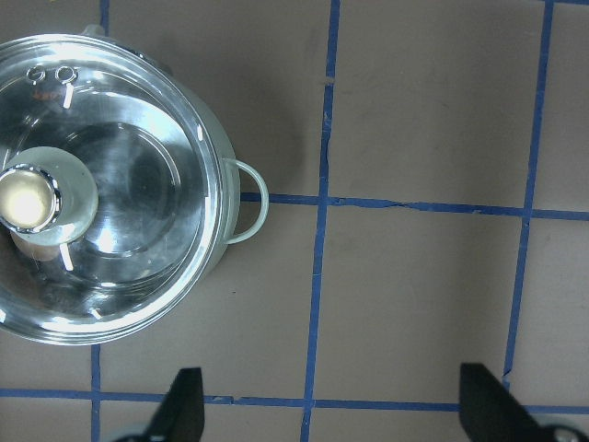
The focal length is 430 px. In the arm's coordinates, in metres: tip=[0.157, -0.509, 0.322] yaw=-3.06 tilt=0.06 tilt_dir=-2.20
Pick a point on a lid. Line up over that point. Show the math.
Lid: pixel (78, 96)
Going straight down, the gripper lands at: (297, 259)
Gap right in the picture ~ -0.196 m
Gap up in the picture ~ 0.165 m
Picture right, in the arm's axes = (cos(yaw), sin(yaw)) = (cos(-3.06), sin(-3.06)) = (-0.997, -0.082)
Picture up, in the arm's axes = (-sin(yaw), cos(yaw)) = (0.082, -0.997)
Move = gap right * picture right + gap up * picture up = -0.196 * (-0.997, -0.082) + 0.165 * (0.082, -0.997) = (0.209, -0.148) m
New position = tip + move = (0.157, -0.509) + (0.209, -0.148) = (0.366, -0.657) m
Distance to move = sqrt(0.209**2 + (-0.148)**2) = 0.256 m
Lined up before the move (within 0.02 m)? 0.256 >= 0.02, so no
